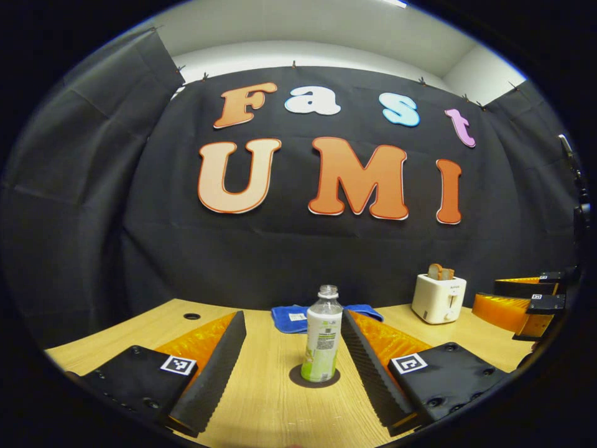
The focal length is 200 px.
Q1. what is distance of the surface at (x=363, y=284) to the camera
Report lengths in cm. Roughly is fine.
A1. about 59 centimetres

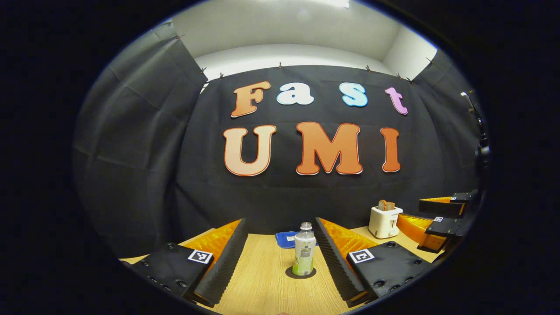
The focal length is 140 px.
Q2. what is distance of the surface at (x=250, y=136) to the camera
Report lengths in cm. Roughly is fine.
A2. about 72 centimetres

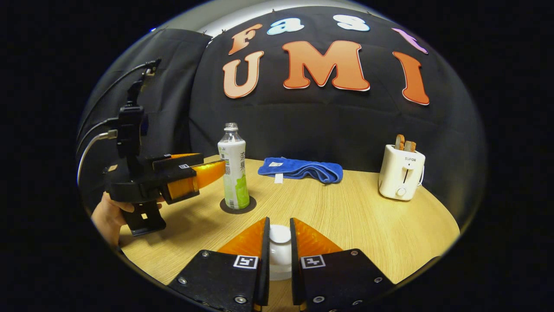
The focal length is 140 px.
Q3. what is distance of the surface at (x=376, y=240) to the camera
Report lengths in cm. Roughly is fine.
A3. about 20 centimetres

